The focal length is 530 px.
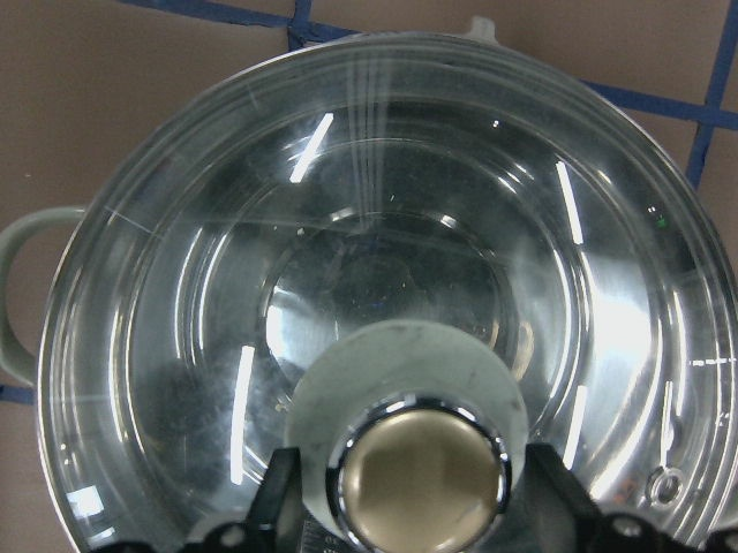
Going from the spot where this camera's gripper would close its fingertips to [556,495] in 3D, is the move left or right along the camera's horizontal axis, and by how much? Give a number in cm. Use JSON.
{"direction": "right", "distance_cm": 3.2}

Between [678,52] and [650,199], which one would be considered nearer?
[650,199]

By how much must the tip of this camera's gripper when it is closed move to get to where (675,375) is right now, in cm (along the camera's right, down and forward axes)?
(10.2, -2.2, 4.0)

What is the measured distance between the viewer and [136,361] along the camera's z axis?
20.0 centimetres

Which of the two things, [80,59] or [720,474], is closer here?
[720,474]

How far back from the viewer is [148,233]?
0.187 meters

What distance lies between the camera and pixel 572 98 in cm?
18.1

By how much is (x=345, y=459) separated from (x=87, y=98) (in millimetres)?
260

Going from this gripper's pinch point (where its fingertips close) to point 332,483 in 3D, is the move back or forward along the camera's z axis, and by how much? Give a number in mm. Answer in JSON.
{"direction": "back", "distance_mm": 24}

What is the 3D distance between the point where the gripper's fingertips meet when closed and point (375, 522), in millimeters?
27

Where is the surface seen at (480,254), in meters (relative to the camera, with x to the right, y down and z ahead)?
(0.050, -0.009, 0.256)

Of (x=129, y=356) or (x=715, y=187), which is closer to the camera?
(x=129, y=356)

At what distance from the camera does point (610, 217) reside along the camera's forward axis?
203 millimetres

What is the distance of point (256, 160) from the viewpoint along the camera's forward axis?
203 millimetres

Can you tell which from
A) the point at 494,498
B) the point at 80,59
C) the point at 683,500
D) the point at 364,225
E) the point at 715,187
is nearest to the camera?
the point at 494,498

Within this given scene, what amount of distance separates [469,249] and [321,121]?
0.322 ft

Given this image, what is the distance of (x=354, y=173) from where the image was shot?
23.0 cm

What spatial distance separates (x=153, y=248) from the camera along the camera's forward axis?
0.633 feet

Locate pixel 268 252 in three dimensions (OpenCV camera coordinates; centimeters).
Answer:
(-4.9, -0.9, 24.1)

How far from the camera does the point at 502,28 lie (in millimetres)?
297

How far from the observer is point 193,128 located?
17.6 cm

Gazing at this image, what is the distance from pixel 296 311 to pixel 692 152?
0.808 feet

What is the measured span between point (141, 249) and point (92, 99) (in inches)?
6.03

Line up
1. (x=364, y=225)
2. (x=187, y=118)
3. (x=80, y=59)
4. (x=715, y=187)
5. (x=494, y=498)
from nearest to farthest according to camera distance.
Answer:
(x=494, y=498) → (x=187, y=118) → (x=364, y=225) → (x=80, y=59) → (x=715, y=187)

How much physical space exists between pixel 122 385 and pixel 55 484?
1.47 inches

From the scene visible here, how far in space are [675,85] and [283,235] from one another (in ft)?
0.790

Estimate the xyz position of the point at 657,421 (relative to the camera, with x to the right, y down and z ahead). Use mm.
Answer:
(108, 57, 204)
